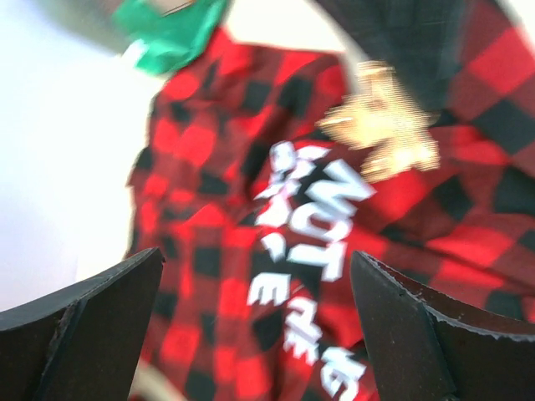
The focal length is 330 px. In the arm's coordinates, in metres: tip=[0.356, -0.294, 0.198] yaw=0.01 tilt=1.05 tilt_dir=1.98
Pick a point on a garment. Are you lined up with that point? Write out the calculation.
Garment: at (255, 322)
Going straight down, the gripper lands at: (339, 247)
Gap right in the picture ≈ -0.090 m
Gap up in the picture ≈ -0.072 m
Picture right, in the arm's axes = (cos(yaw), sin(yaw)) = (cos(0.01), sin(0.01)) = (1.000, 0.010)
Picture up, in the arm's axes = (-sin(yaw), cos(yaw)) = (-0.010, 1.000)
Move = gap right * picture right + gap up * picture up = -0.090 * (1.000, 0.010) + (-0.072) * (-0.010, 1.000) = (-0.089, -0.073) m
New position = tip + move = (0.356, -0.294) + (-0.089, -0.073) = (0.267, -0.367) m
Length of the move = sqrt((-0.089)^2 + (-0.073)^2) = 0.115 m
Lined up (within 0.02 m)? 0.115 >= 0.02, so no
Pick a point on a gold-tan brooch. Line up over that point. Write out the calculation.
Gold-tan brooch: at (379, 117)
Going straight down, the gripper lands at: (339, 247)
Gap right in the picture ≈ 0.058 m
Gap up in the picture ≈ 0.054 m
Picture right, in the arm's axes = (cos(yaw), sin(yaw)) = (cos(0.01), sin(0.01)) = (1.000, 0.010)
Picture up, in the arm's axes = (-sin(yaw), cos(yaw)) = (-0.010, 1.000)
Move = gap right * picture right + gap up * picture up = 0.058 * (1.000, 0.010) + 0.054 * (-0.010, 1.000) = (0.057, 0.055) m
New position = tip + move = (0.356, -0.294) + (0.057, 0.055) = (0.413, -0.239) m
Length of the move = sqrt(0.057^2 + 0.055^2) = 0.079 m
Lined up before moving (within 0.02 m)? 0.079 >= 0.02, so no
